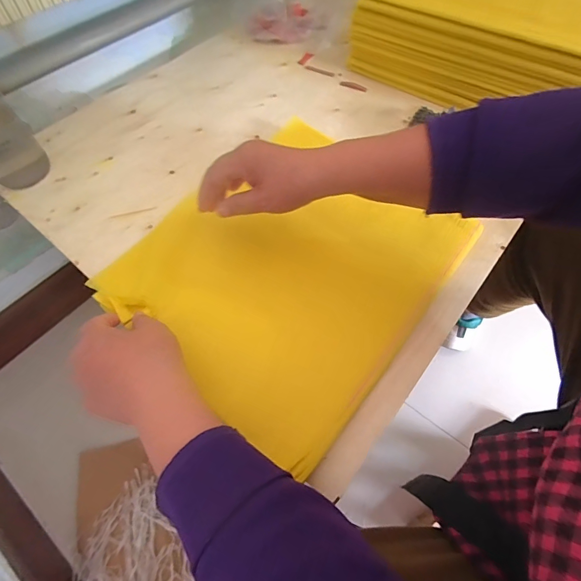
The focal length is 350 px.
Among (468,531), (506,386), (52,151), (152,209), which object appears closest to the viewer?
(468,531)

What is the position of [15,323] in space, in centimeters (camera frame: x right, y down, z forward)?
(-60.5, 7.2, 77.1)

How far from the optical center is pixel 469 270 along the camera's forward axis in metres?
0.400

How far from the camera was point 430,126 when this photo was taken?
277 mm

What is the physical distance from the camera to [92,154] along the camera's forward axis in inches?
19.96

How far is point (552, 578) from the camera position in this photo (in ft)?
0.588

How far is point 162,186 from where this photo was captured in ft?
1.567

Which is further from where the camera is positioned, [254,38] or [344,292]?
[254,38]

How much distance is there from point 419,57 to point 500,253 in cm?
33.0

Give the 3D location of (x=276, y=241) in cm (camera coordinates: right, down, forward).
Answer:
(-1.6, -5.6, 40.0)

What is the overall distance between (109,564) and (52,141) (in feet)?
2.180

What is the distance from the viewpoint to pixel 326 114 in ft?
1.803

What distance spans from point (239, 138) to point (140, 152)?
144 millimetres

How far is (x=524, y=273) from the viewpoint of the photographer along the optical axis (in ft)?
1.602

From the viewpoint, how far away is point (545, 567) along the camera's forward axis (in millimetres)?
188

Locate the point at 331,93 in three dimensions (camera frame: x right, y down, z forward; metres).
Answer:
(0.068, -0.327, 0.581)

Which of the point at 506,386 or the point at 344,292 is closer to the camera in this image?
the point at 344,292

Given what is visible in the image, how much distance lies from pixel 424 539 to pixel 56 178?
603 millimetres

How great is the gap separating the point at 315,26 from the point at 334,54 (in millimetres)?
73

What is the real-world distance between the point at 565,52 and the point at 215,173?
1.488ft

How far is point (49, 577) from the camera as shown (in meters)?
0.534

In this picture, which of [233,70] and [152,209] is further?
[233,70]

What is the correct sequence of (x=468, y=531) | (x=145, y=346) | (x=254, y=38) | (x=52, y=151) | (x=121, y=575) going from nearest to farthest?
1. (x=145, y=346)
2. (x=468, y=531)
3. (x=52, y=151)
4. (x=121, y=575)
5. (x=254, y=38)
